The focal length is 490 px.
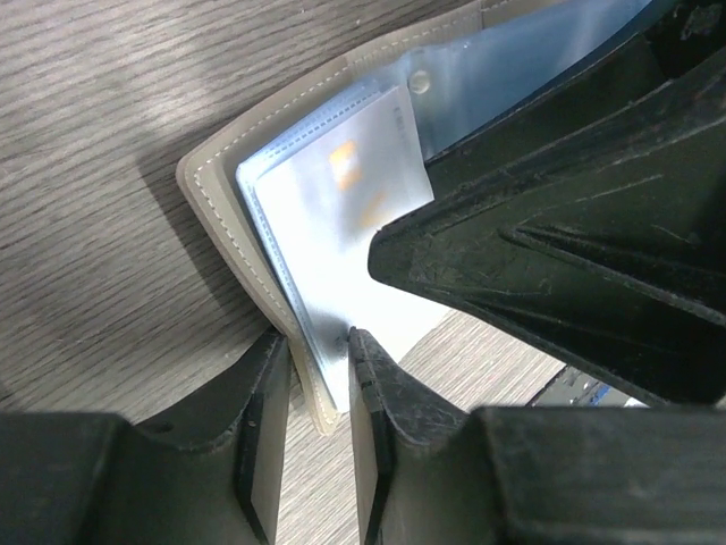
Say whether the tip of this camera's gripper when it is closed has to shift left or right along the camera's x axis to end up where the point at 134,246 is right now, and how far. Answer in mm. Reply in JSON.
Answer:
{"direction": "left", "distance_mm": 40}

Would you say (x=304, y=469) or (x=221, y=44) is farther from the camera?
(x=304, y=469)

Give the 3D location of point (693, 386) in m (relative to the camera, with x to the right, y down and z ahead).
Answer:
(0.069, 0.024, 0.107)

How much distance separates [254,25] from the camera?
0.376ft

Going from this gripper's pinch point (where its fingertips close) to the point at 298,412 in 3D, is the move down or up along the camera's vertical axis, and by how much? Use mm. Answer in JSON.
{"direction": "down", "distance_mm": 31}

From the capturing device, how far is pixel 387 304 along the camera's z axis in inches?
6.33

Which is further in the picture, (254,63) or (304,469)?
(304,469)

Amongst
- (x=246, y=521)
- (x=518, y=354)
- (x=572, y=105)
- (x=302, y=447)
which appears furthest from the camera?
(x=518, y=354)

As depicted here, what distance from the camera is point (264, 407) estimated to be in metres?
0.084

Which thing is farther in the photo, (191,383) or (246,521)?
(191,383)

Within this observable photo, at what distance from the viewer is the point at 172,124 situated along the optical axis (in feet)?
0.360

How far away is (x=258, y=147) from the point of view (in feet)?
0.388

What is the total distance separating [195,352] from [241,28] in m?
0.085

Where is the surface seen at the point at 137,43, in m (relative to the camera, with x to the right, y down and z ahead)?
(-0.048, -0.048, 0.099)

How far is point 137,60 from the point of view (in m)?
0.101

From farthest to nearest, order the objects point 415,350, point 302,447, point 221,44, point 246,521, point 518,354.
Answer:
point 518,354
point 415,350
point 302,447
point 221,44
point 246,521

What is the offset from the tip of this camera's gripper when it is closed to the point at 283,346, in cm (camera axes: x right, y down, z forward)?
(-0.6, 0.0, -2.4)

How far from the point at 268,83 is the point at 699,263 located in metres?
0.104

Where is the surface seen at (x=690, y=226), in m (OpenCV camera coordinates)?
(0.063, -0.009, 0.099)

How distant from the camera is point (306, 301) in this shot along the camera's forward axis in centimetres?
13.9

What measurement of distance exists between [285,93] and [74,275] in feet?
0.219

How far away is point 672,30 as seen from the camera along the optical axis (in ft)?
0.390

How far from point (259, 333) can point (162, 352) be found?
3.0cm

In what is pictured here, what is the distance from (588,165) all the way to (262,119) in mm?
73

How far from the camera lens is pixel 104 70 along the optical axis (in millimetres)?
97

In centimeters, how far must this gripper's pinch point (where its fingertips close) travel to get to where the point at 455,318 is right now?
8.4

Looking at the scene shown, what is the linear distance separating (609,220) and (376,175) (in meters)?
0.062
